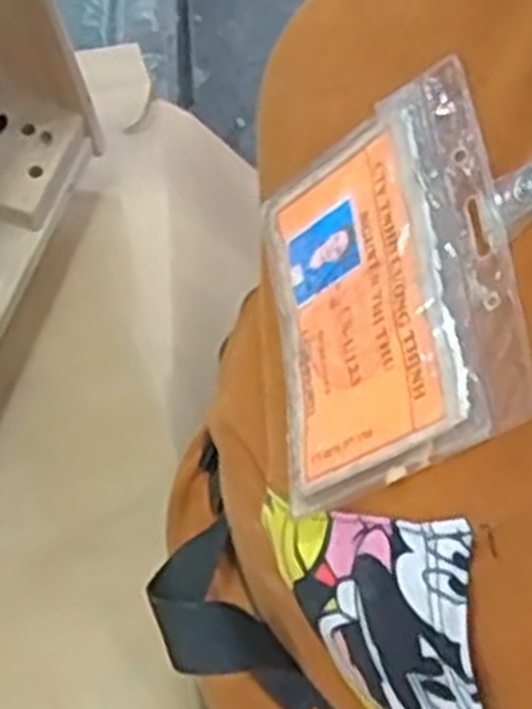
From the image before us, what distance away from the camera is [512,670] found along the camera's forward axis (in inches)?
8.59

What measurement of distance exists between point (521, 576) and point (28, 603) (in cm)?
43.4

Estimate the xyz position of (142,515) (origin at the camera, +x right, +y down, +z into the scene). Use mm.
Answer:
(-76, 98, 626)

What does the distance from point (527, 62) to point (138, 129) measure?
55.3cm

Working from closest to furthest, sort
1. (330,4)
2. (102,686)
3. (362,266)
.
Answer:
(362,266) → (330,4) → (102,686)

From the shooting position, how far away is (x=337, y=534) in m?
0.261

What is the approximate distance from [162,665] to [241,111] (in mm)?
1313

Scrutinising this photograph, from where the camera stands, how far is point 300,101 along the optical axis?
296 millimetres

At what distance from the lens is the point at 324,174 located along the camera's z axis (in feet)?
0.935

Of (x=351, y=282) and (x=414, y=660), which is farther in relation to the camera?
(x=351, y=282)

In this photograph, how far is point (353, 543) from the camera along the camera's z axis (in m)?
0.255

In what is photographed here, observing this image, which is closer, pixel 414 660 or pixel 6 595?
pixel 414 660

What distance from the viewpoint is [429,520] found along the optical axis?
230mm

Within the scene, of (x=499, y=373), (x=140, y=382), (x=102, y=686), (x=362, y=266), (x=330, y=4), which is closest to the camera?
(x=499, y=373)

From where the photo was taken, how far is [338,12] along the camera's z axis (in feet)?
0.964

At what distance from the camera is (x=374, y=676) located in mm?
262

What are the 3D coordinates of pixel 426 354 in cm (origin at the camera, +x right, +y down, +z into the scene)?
(3.9, 0.0, 24.0)

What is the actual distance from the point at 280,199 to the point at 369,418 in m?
0.082

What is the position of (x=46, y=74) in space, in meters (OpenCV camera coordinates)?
(-0.148, -0.188, 0.656)

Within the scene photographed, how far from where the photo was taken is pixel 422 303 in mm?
244

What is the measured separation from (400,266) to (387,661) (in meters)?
0.098

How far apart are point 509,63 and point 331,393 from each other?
0.319 feet
